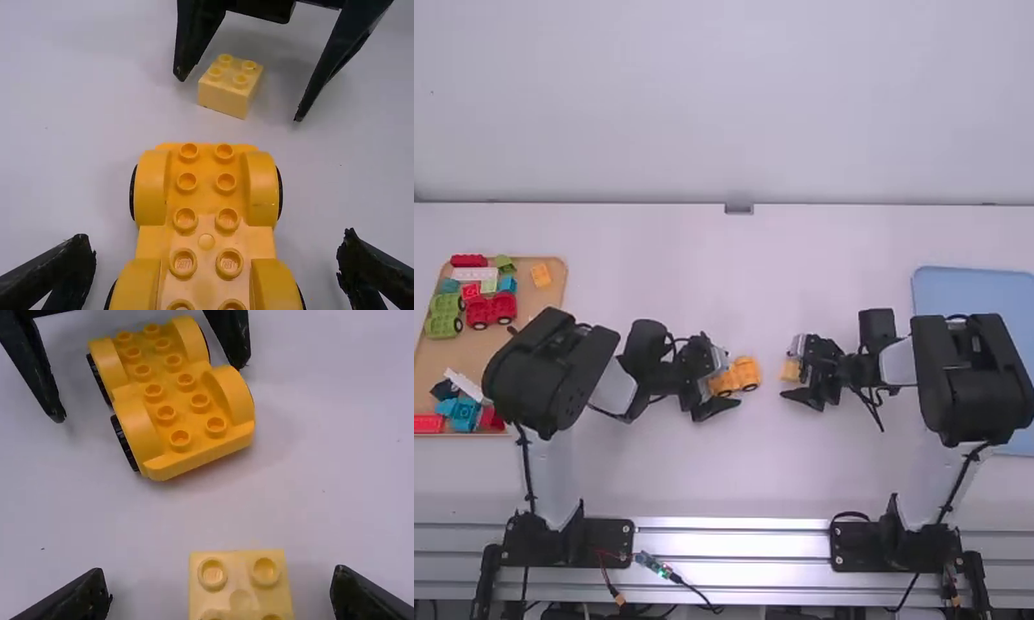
How far from the tips of my gripper is the four-stud block at 244,605? Answer: about 14 mm
